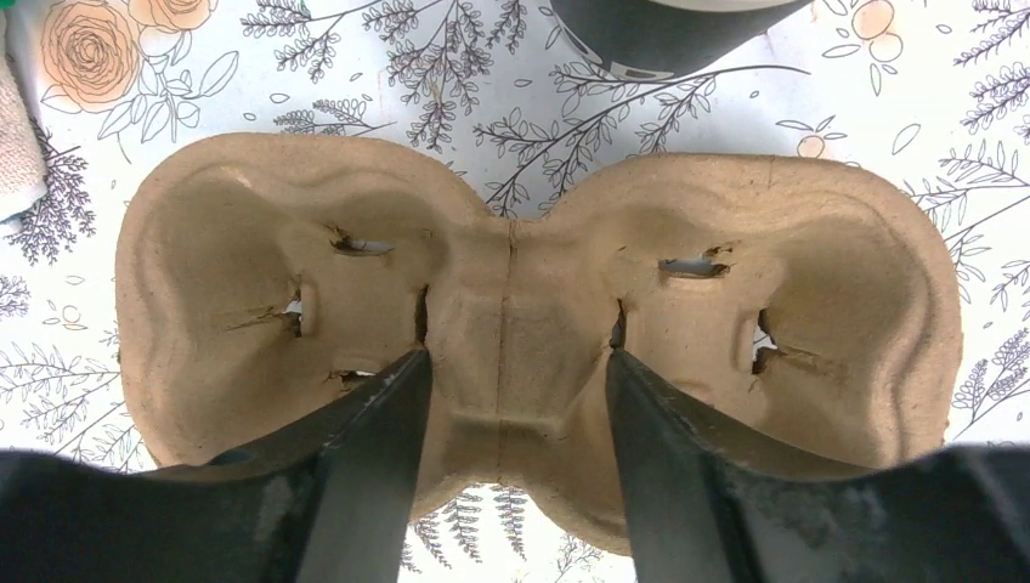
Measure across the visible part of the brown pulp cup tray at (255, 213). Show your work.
Physical size ≈ 21.1 cm
Opposite edges: (120, 328), (958, 365)
Size in the image = √((958 − 120)² + (365 − 328)²) = 839 px
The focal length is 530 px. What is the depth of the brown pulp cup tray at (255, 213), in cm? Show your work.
Distance from the camera = focal length × physical size / size in the image = 530 × 21.1 / 839 = 13.3 cm
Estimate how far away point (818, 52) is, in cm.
16.8
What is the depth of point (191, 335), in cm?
14.8
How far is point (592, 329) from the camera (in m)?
0.133
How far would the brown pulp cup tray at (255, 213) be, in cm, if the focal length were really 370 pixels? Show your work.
Distance from the camera = focal length × physical size / size in the image = 370 × 21.1 / 839 = 9.3 cm
